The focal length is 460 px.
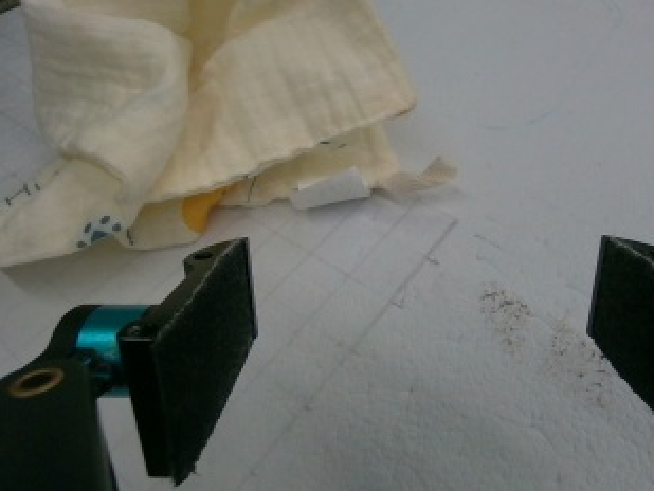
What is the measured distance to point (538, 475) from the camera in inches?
4.91

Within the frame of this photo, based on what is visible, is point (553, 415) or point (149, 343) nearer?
point (149, 343)

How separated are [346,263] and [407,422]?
6.5 cm

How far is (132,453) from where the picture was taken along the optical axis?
146 mm

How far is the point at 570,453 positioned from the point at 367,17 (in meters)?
0.184

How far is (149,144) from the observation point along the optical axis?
178 mm

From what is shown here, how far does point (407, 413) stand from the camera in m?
0.141

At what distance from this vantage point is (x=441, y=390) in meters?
0.144

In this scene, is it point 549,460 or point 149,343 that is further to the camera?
point 549,460

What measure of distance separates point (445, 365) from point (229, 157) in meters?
0.119

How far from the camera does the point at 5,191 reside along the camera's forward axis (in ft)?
0.770

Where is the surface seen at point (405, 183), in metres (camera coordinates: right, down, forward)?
(0.035, -0.028, 0.204)

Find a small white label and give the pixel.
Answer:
(331, 189)

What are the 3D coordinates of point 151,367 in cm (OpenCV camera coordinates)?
(-2.4, 1.7, 6.6)

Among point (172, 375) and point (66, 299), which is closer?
point (172, 375)

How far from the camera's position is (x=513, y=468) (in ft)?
0.416

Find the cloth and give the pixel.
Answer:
(189,111)

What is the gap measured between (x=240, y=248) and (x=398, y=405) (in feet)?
0.254

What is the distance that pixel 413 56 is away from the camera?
27.2cm
